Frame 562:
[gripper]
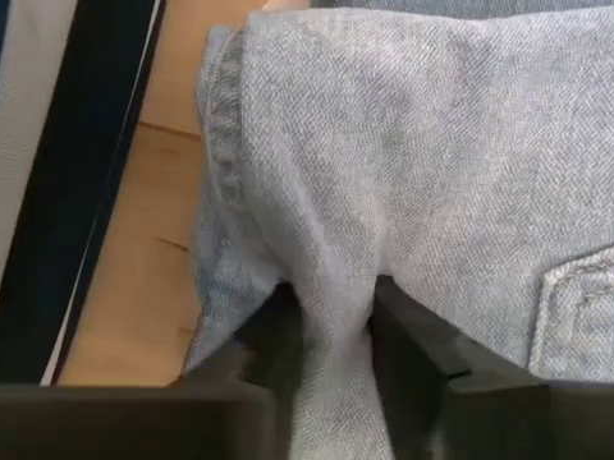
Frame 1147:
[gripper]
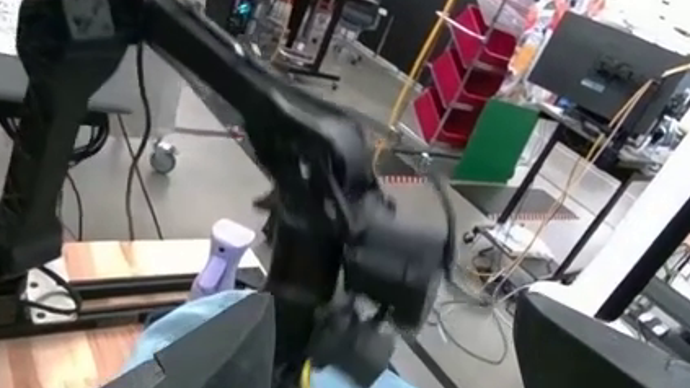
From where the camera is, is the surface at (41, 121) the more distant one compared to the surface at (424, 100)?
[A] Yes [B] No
B
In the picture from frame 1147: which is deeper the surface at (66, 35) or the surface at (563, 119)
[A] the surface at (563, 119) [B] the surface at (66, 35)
A
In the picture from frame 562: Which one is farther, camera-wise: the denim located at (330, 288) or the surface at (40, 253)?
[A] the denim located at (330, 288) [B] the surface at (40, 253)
B
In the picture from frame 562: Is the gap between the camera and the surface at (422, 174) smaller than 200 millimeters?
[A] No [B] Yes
B
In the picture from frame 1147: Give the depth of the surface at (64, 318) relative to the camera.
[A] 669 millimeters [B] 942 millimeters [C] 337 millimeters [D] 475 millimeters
A
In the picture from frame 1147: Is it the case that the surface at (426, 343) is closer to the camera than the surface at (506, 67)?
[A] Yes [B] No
A
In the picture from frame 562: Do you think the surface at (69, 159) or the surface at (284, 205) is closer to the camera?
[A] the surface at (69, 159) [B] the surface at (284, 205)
B
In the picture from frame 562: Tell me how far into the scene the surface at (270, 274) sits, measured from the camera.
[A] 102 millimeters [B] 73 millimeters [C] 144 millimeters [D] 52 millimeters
A
